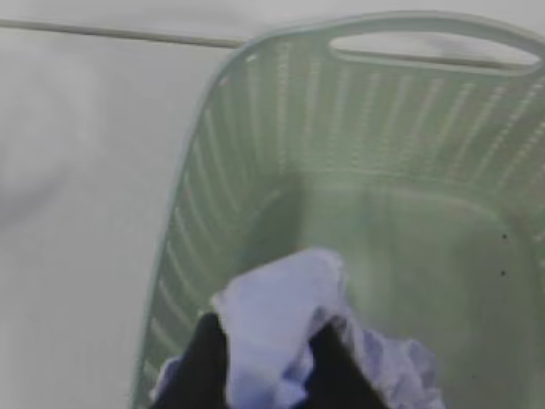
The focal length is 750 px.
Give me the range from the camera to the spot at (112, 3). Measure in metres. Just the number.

0.330

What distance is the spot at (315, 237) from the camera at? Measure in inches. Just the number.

11.7

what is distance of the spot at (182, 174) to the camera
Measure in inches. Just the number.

8.2

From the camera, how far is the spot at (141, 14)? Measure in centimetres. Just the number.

32.9

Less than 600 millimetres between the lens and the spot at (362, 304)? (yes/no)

yes

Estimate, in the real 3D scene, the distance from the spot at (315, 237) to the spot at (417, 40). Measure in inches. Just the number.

4.0

